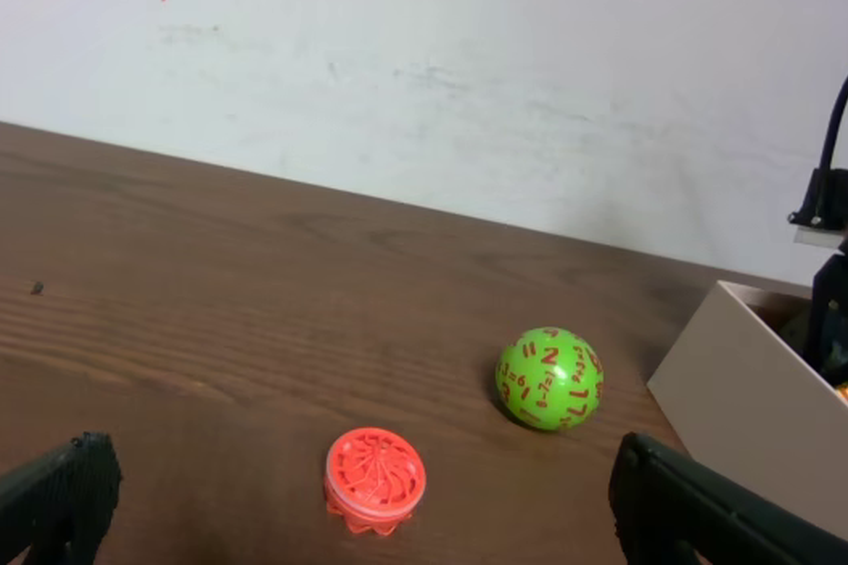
If you want to line up with the green numbered ball at x=551, y=369, is it a left or a right move? Answer in JSON. Answer: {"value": "right"}
